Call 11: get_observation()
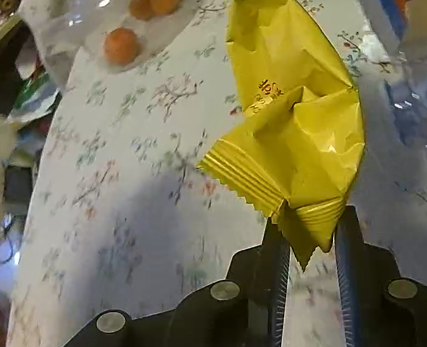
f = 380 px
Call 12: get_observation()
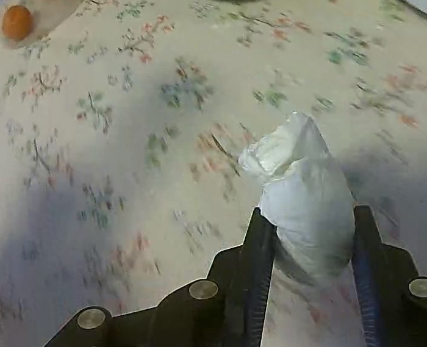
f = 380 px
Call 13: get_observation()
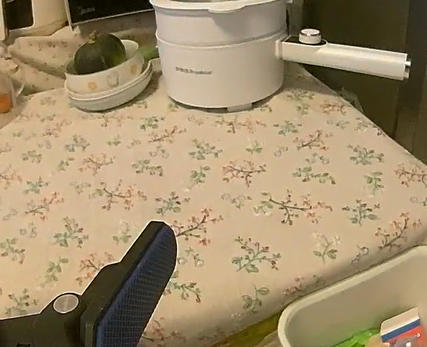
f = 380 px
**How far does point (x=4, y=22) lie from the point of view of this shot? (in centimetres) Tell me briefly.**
Measured from the camera, point (x=4, y=22) is 70.4 cm away.

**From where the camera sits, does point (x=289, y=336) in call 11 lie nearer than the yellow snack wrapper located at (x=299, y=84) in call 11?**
no

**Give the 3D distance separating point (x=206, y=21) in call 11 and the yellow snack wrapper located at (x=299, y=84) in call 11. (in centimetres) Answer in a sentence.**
In the real scene, point (x=206, y=21) in call 11 and the yellow snack wrapper located at (x=299, y=84) in call 11 are separated by 27.4 cm, point to point.

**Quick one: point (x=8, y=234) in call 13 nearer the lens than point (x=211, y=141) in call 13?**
yes

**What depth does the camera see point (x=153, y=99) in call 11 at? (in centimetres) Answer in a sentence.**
The range from the camera to point (x=153, y=99) in call 11 is 32.9 cm.

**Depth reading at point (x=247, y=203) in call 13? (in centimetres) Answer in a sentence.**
Looking through the camera, point (x=247, y=203) in call 13 is about 42.9 cm away.

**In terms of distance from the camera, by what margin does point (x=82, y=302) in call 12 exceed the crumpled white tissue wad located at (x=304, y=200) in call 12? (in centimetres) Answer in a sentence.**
The extra depth of point (x=82, y=302) in call 12 over the crumpled white tissue wad located at (x=304, y=200) in call 12 is 13.6 cm.

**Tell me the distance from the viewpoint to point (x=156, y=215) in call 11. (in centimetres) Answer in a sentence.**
In camera coordinates, point (x=156, y=215) in call 11 has a depth of 25.5 cm.

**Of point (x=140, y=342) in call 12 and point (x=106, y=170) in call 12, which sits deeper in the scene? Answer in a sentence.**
Of point (x=140, y=342) in call 12 and point (x=106, y=170) in call 12, the one farther from the camera is point (x=106, y=170) in call 12.

